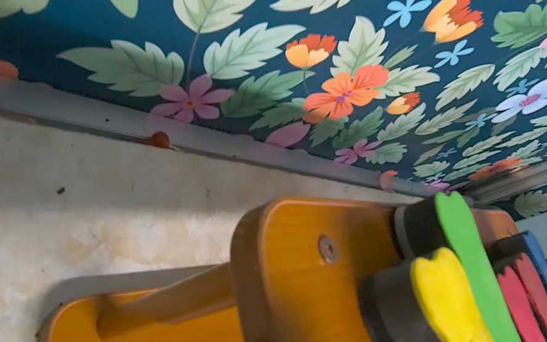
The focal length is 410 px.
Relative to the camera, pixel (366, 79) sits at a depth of 35.4 cm.
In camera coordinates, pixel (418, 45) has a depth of 32.8 cm.
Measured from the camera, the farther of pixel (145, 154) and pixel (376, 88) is pixel (376, 88).
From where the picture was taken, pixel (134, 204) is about 25.4 cm away.
